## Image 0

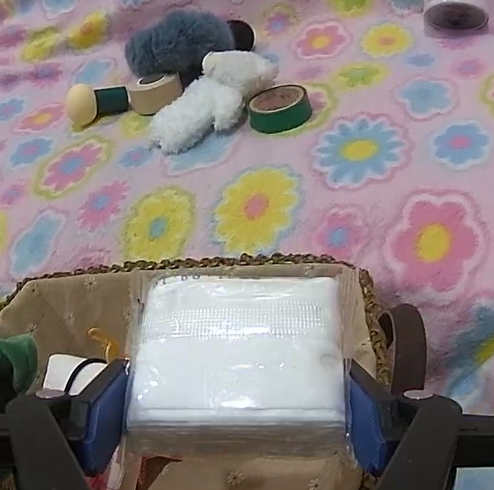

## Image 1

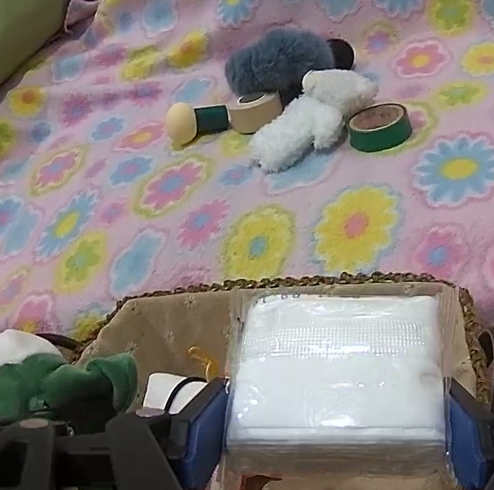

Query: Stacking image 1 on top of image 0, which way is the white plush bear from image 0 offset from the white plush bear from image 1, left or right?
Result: Left
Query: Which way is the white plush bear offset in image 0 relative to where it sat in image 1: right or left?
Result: Left
